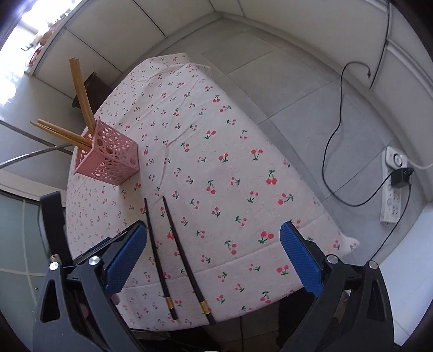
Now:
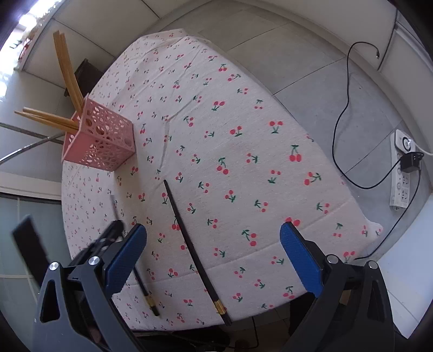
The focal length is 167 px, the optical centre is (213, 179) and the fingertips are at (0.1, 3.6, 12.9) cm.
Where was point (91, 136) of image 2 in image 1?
[101, 154]
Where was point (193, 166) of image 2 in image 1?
[187, 185]
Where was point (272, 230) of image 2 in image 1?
[249, 242]
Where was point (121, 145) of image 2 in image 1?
[127, 163]
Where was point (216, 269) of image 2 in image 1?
[203, 273]
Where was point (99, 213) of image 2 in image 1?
[103, 222]
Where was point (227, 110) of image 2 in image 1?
[217, 138]
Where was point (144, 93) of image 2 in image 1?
[148, 117]
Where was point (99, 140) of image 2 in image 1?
[108, 158]
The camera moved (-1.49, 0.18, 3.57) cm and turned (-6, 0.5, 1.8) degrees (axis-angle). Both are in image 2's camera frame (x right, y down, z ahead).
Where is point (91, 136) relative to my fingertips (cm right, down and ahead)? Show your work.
In image 1: (101, 154)
Lens distortion: too large to triangulate
Depth by eye ≈ 16.1 cm
Right of the camera ≈ -15.1 cm
Down from the camera ≈ -5.3 cm
Offset = (right, down, depth) − fingertips = (-15.1, -5.3, 16.1) − (0.1, 3.6, 12.9) = (-15.2, -8.9, 3.2) cm
If I closed now, would that point be between the fingertips? no
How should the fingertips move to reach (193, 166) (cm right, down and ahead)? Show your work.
In image 1: (187, 185)
Lens distortion: small
With the camera's turn undone = (187, 185) rotated by (6, -0.5, -1.8) degrees = (185, 168)
Parallax in x = 185 − 193 = -8 px, too small to triangulate
Depth by eye ≈ 19.1 cm
Right of the camera = (x − centre x) × depth ÷ focal length = (193 − 213) × 19.1 ÷ 167 = -2.3 cm
Down from the camera = (y − centre y) × depth ÷ focal length = (166 − 179) × 19.1 ÷ 167 = -1.5 cm
Offset = (right, down, depth) − fingertips = (-2.3, -1.5, 19.1) − (0.1, 3.6, 12.9) = (-2.4, -5.1, 6.2) cm
If I closed now, would that point be between the fingertips? no
